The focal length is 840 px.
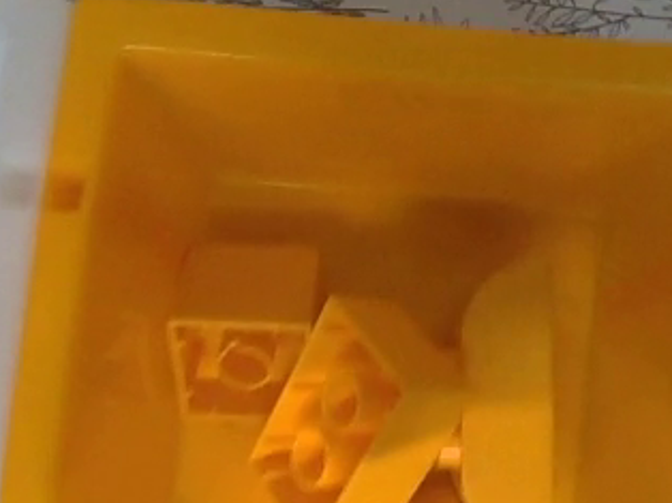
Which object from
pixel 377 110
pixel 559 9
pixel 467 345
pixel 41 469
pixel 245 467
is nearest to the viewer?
pixel 41 469

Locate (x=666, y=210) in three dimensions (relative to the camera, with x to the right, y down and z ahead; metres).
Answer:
(0.062, -0.007, 0.163)

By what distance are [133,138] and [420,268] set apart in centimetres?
8.1

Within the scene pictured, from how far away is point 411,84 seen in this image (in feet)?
0.477

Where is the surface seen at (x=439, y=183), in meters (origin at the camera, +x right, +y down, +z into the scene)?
(0.023, -0.015, 0.194)

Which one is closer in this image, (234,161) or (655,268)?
(655,268)

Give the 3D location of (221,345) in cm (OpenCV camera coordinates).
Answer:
(-2.6, 2.1, 18.5)

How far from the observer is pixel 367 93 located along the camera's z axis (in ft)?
0.496

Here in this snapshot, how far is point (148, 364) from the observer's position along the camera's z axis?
6.78 inches

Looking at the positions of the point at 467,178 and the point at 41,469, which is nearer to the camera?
the point at 41,469

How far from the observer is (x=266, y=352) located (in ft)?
0.607

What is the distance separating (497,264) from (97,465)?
0.347 feet

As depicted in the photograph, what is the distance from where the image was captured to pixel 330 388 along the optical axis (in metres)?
0.178

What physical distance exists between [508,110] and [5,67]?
0.287 ft

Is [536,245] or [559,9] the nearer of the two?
[536,245]

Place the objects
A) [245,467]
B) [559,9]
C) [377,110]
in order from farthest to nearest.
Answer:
[559,9], [245,467], [377,110]

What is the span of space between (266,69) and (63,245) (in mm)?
45

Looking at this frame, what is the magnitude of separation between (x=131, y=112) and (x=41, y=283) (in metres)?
0.035

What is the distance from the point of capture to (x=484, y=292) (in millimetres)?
180

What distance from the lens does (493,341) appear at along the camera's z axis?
0.580ft

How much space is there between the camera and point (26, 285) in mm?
138

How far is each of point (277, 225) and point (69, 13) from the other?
0.077m

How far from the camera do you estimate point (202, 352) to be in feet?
0.610
